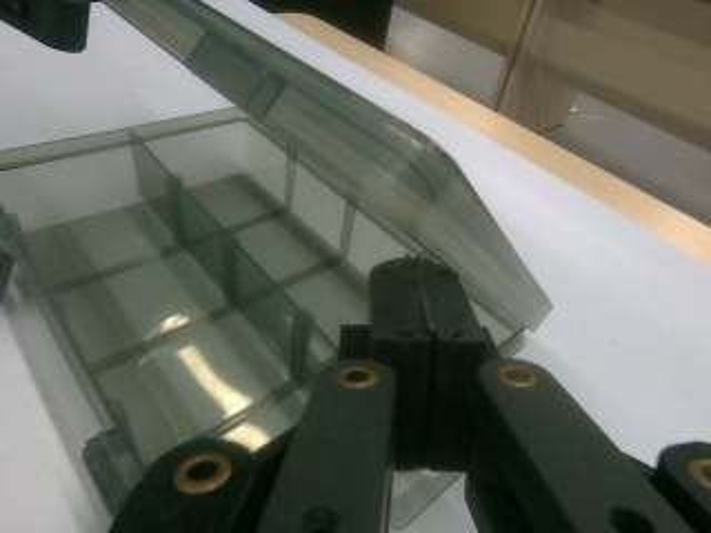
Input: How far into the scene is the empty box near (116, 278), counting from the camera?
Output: Approximately 21.5 cm
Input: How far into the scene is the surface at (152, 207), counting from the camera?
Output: Approximately 25.2 cm
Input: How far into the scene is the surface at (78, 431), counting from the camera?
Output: Approximately 16.4 cm
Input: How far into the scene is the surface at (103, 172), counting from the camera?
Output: Approximately 23.5 cm
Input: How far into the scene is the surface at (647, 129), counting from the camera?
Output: Approximately 224.5 cm
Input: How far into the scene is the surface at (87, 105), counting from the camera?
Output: Approximately 32.6 cm
